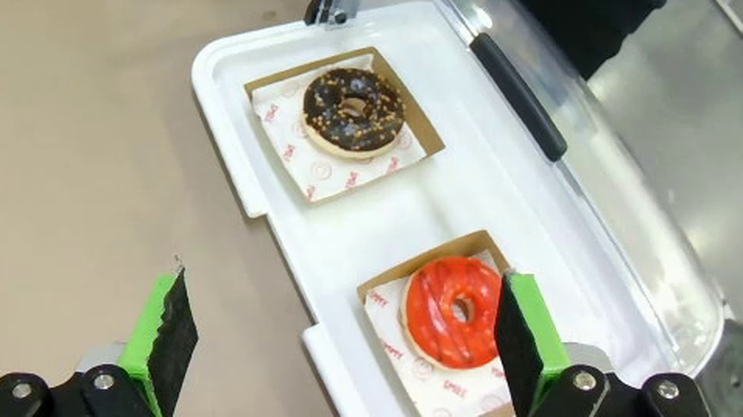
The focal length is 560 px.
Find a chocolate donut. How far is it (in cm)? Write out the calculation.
Location: (354, 111)
Opposite edges: (304, 113), (404, 113)
Span in the image = 404 - 304 = 100 px
Real span ≈ 9.1 cm
Depth = focal length * real span / span in the image = 560 * 9.1 / 100 = 51.0 cm
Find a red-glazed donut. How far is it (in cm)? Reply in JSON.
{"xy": [450, 296], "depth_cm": 41.8}
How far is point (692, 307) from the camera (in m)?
0.302
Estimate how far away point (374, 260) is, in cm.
46.0
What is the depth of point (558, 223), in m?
0.515
